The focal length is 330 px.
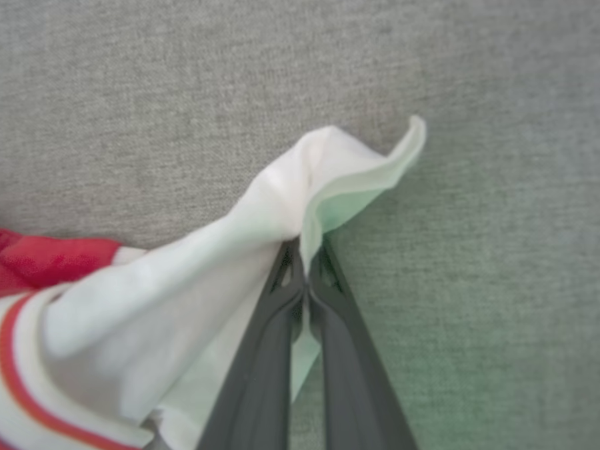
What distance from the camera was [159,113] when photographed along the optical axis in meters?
0.098

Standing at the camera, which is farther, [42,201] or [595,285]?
[42,201]

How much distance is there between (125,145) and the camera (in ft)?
0.328

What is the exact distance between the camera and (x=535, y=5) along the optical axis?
0.269ft

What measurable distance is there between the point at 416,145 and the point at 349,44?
0.034 meters

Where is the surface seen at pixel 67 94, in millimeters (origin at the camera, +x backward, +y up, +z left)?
(-102, 42, 74)

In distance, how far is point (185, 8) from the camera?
3.72 inches

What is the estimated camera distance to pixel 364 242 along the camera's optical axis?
9.3 centimetres

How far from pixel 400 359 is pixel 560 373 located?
1.76 inches

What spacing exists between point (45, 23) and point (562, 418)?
0.658 ft

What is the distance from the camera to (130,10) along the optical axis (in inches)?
3.82

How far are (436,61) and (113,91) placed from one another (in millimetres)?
95

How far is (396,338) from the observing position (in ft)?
0.311

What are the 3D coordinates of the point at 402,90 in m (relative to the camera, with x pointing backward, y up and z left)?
(-0.088, 0.037, -0.028)

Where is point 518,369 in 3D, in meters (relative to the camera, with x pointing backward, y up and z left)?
(-0.091, -0.041, -0.062)

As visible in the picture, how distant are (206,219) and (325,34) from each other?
0.063 metres

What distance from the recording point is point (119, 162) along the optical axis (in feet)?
0.330

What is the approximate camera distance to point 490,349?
9.1cm

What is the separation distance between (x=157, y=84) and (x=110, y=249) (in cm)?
5.3
